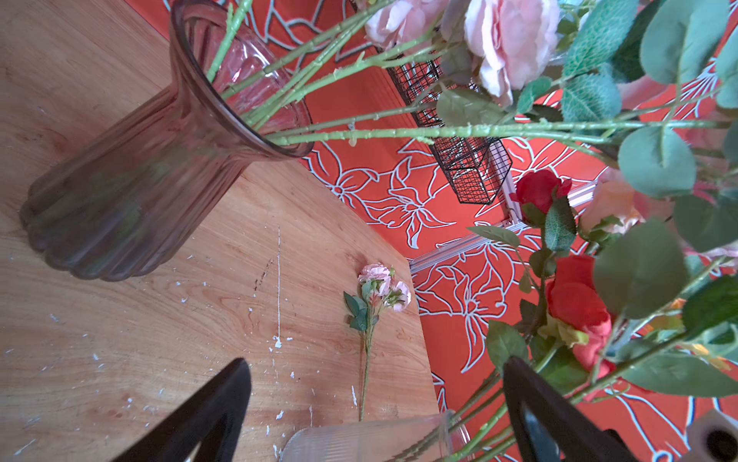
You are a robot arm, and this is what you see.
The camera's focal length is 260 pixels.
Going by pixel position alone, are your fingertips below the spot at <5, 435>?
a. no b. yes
a. no
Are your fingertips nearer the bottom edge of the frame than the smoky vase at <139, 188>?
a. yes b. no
a. yes
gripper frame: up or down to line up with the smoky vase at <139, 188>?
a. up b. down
a. up
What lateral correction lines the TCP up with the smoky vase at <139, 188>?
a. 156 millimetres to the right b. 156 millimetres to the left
b. 156 millimetres to the left
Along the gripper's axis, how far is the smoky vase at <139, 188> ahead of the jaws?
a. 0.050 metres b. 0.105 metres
b. 0.105 metres
